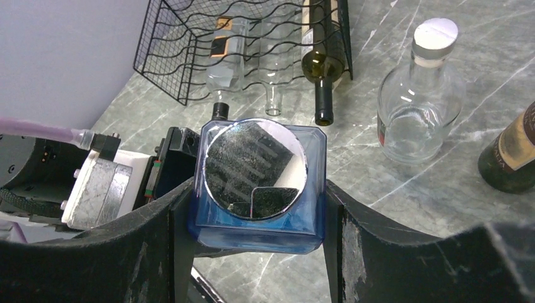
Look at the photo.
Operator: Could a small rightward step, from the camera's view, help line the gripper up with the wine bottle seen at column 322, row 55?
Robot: Yes
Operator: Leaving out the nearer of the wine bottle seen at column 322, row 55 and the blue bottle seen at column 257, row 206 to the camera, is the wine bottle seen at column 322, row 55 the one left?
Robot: Yes
